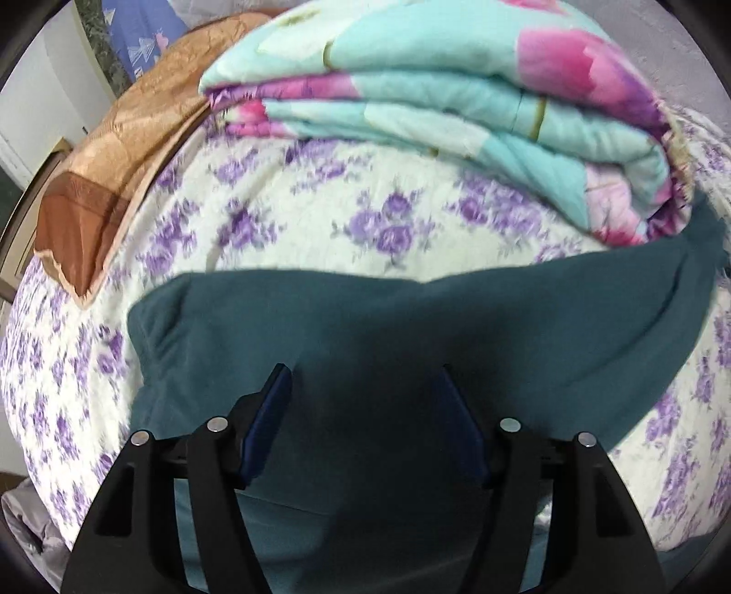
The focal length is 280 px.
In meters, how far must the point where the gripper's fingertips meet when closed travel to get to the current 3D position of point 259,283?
0.07

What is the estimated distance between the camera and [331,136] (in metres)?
0.20

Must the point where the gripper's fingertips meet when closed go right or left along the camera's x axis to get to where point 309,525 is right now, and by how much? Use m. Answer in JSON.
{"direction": "left", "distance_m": 0.023}

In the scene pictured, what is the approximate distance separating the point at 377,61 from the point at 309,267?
144 mm

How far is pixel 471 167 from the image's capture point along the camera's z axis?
17.0 centimetres

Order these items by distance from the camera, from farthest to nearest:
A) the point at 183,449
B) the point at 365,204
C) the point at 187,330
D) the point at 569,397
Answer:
the point at 365,204, the point at 187,330, the point at 569,397, the point at 183,449

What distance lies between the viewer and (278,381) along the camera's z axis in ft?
0.33

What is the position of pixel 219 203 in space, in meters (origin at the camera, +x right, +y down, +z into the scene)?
(-0.111, -0.074, 0.187)

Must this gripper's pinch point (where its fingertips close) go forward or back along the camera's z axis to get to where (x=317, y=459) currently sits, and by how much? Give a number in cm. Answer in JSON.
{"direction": "back", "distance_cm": 2.7}

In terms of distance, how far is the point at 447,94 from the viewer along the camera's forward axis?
5.34 inches

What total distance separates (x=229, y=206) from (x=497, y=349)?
0.20 meters

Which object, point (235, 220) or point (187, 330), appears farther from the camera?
point (235, 220)

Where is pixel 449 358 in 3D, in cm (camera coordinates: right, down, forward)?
(3.7, 2.5, 11.2)

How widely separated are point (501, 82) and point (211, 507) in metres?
0.22

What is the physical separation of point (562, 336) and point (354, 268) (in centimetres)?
11.3

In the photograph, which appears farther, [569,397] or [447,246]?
[447,246]

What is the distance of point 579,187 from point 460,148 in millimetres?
84

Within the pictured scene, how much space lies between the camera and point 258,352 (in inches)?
4.95

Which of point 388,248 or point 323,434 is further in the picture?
point 388,248

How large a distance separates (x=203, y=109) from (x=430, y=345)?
347 millimetres

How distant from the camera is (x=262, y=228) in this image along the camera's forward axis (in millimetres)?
171

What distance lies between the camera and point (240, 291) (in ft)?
0.46

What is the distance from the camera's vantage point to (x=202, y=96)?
231 mm

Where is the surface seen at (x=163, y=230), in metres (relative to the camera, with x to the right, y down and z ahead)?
(-0.164, -0.057, 0.182)

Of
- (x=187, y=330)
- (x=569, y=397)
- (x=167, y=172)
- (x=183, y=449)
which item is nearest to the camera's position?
(x=183, y=449)

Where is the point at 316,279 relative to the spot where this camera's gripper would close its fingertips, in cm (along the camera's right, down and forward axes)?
(-2.3, -4.5, 0.6)

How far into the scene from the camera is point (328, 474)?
10.0 cm
